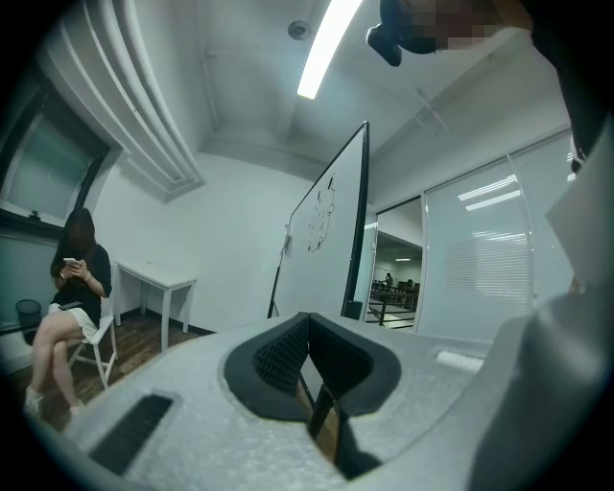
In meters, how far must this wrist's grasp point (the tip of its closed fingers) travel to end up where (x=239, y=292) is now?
1.91

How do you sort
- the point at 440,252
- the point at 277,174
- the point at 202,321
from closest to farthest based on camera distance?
the point at 440,252, the point at 202,321, the point at 277,174

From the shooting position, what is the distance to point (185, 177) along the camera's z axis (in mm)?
1629

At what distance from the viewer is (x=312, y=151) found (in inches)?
92.03

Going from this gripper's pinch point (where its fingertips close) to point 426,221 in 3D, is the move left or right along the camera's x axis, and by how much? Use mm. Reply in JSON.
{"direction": "right", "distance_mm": 1440}

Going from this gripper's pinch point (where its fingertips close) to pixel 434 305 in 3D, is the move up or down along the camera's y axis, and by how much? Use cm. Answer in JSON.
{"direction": "down", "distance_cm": 60.6}

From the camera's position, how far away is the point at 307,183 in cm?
215.0

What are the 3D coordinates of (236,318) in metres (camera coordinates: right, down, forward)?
(-0.917, 0.994, 1.650)

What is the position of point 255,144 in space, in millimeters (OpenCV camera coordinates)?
(-852, -1638, 2064)

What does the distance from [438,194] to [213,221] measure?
2.88 meters

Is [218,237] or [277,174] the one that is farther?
[277,174]

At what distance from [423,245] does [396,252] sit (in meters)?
1.03

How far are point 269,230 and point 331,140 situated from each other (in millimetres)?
1999

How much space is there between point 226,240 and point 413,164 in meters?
2.96

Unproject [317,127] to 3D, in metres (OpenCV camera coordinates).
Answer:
(0.170, -1.961, 2.069)

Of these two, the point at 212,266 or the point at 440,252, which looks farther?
the point at 212,266

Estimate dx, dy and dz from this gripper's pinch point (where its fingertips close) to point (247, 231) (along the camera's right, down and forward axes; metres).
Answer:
(-0.782, -0.199, 1.710)

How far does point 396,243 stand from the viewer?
246.0 centimetres

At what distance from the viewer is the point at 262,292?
5.821ft

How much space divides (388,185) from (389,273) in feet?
5.12

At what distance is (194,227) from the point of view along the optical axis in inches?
64.29

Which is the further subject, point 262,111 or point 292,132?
point 292,132

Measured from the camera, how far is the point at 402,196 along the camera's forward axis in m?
1.96

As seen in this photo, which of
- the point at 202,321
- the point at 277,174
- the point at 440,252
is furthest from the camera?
the point at 277,174

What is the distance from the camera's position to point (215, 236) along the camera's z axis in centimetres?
169.9

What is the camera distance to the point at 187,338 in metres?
1.31

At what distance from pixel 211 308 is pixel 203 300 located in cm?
14.0
